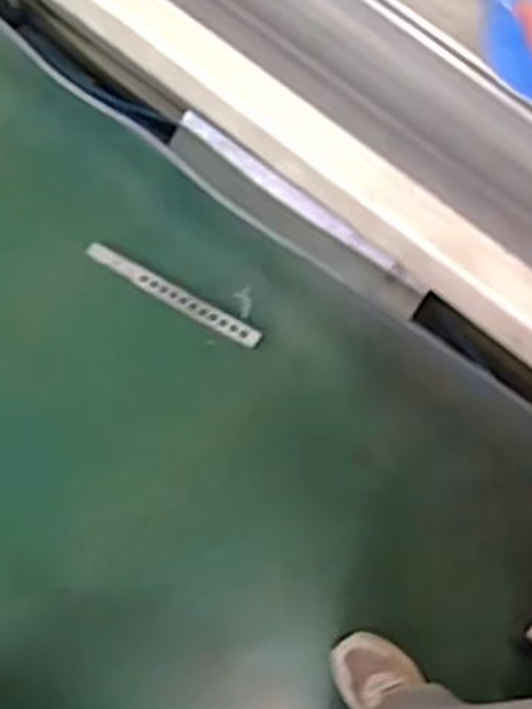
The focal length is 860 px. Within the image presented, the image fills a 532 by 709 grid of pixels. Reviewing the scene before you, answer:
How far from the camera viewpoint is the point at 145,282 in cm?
172.4

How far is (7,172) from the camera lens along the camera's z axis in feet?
5.86

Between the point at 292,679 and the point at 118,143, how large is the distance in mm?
1124

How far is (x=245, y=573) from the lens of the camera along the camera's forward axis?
1.79 meters

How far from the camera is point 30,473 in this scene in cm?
177.4

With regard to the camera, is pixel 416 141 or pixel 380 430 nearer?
pixel 416 141

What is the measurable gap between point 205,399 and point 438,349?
52.1 centimetres

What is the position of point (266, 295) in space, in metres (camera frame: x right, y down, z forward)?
(0.002, -0.120, 1.733)

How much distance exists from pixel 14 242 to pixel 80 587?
703 millimetres

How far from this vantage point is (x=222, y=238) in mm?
1705

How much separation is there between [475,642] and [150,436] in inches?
30.01

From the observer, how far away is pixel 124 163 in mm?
1730

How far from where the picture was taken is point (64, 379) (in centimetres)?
180.2

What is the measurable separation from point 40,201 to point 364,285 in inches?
27.71

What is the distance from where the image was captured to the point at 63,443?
179.5cm

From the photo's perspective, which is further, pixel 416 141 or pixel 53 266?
pixel 53 266

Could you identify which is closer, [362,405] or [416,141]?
[416,141]

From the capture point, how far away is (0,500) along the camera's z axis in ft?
5.74

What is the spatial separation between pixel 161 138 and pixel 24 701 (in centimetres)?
109.4

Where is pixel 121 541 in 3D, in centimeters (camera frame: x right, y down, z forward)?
(-28.9, 37.5, 177.2)

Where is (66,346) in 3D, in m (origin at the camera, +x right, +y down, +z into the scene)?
(-0.409, -0.018, 1.801)
